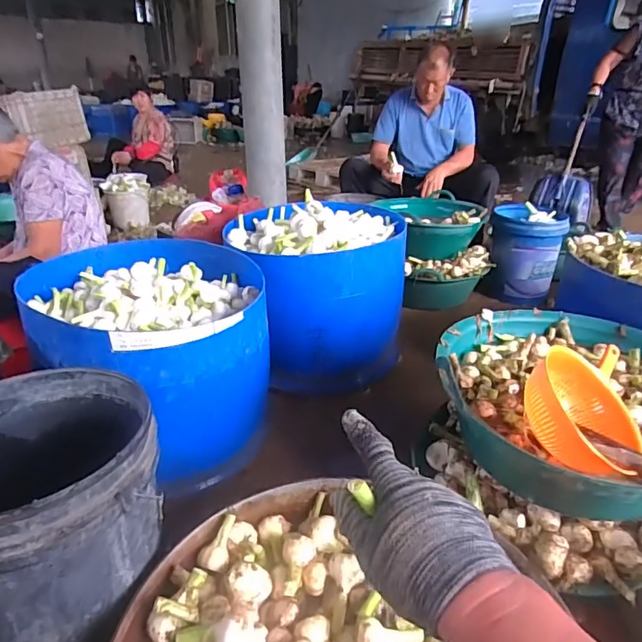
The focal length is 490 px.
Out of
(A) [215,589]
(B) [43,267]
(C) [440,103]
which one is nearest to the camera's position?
(A) [215,589]

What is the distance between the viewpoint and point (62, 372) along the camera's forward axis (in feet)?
2.96

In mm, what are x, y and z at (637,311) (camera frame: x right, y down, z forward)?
(703, -21, 1098)

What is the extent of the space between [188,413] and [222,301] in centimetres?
31.8

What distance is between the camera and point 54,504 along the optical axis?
62.2 centimetres

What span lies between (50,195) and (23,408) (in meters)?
1.05

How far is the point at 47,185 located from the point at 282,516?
4.589 ft

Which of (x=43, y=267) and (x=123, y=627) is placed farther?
(x=43, y=267)

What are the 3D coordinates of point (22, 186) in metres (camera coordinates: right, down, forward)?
(-1.003, -0.451, 1.662)

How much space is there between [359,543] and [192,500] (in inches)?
37.93

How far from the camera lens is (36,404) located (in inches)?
35.48

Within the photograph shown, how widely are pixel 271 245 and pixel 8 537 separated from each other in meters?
1.00

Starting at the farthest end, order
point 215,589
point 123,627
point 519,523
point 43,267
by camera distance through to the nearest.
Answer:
1. point 43,267
2. point 519,523
3. point 215,589
4. point 123,627

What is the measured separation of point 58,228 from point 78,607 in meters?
1.39

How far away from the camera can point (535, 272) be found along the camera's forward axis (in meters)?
2.14

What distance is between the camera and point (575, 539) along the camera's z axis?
2.800ft

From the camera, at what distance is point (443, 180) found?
254.4 centimetres

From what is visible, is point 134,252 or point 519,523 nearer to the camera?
point 519,523

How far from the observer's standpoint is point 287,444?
1.41m

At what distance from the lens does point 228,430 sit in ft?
3.95

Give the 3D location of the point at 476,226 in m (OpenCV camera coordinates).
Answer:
(0.639, -0.387, 2.032)

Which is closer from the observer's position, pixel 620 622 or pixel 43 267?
pixel 620 622

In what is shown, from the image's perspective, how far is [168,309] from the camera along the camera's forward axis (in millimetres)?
1184
